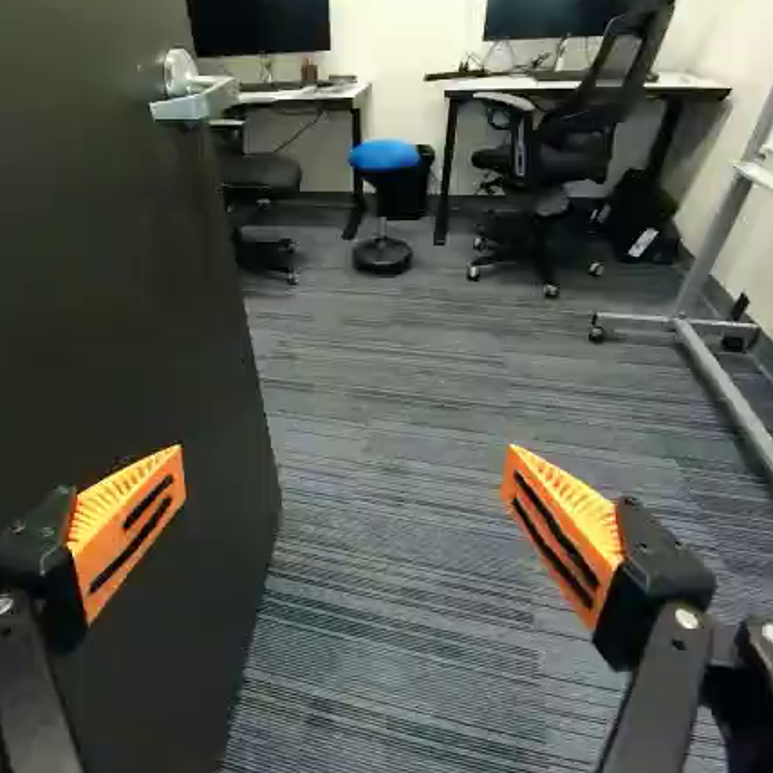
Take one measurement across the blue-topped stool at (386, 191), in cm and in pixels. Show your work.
True size: about 60.9 cm
Edge pixels: (374, 271), (395, 139)
Size in pixels = sqrt((395 - 374)^2 + (271 - 139)^2) = 134 px
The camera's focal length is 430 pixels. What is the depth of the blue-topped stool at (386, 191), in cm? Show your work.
Distance = focal length * true size / size in pixels = 430 * 60.9 / 134 = 195.4 cm
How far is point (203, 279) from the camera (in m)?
0.595
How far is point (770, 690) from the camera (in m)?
0.084
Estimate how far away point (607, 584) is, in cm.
11.4
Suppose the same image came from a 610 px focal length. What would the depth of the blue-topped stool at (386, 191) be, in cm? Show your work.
Distance = focal length * true size / size in pixels = 610 * 60.9 / 134 = 277.2 cm
